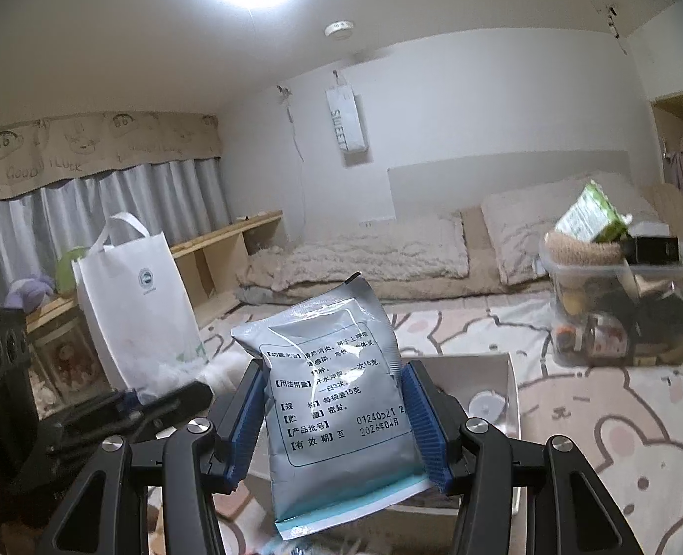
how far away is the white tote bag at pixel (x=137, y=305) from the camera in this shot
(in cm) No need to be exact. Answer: I'd estimate 55 cm.
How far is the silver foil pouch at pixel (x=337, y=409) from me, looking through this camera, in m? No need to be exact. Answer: It's roughly 0.10 m from the lens.
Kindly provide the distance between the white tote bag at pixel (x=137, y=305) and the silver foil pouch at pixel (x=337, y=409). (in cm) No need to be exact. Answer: About 63 cm, straight-line.
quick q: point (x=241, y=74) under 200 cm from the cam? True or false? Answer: True.
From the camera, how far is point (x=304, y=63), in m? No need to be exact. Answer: Roughly 1.10 m.
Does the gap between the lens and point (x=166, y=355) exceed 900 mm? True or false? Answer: False.
